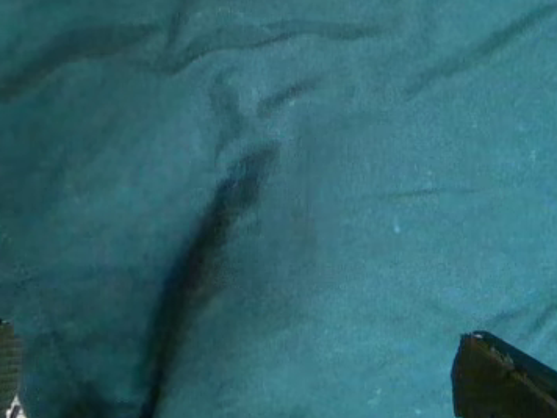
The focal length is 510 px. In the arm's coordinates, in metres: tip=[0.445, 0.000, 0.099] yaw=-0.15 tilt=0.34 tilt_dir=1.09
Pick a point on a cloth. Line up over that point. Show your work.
Cloth: pixel (318, 124)
Spot straight below the gripper: (208, 220)
Error right in the picture ≈ 0.042 m
Error up in the picture ≈ 0.037 m
Picture right, in the arm's axes = (cos(yaw), sin(yaw)) = (cos(-0.15), sin(-0.15)) = (0.989, -0.149)
Picture up, in the arm's axes = (-sin(yaw), cos(yaw)) = (0.149, 0.989)
Move = error right × picture right + error up × picture up = 0.042 × (0.989, -0.149) + 0.037 × (0.149, 0.989) = (0.047, 0.030) m
New position = tip + move = (0.445, 0.000) + (0.047, 0.030) = (0.492, 0.030) m
Distance to move = √(0.047² + 0.030²) = 0.056 m
Lined up before moving (within 0.02 m)? 0.056 ≥ 0.02, so no
